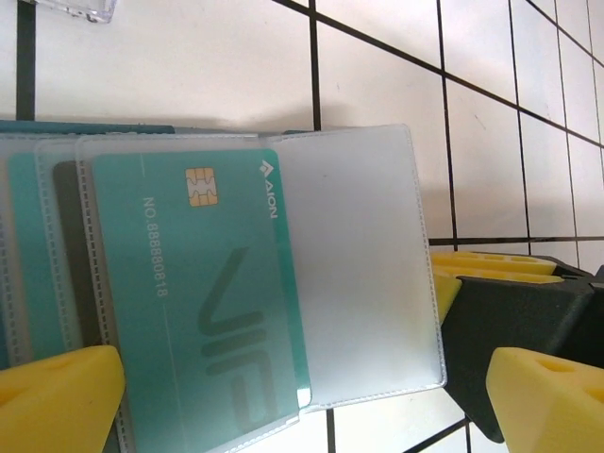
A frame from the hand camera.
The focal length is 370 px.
The camera is separated from the credit card at [188, 302] by one hundred one millimetres.
The spot at [305, 350] sits one hundred eighteen millimetres from the camera.
The nearer to the camera, of the spot at [132, 187] and the spot at [552, 99], is the spot at [132, 187].
The distance between the lens and the spot at [231, 312] is one hundred seven millimetres.
The depth of the spot at [135, 127] is one hundred twelve millimetres.
The camera is separated from the spot at [500, 214] by two hundred fifty millimetres.
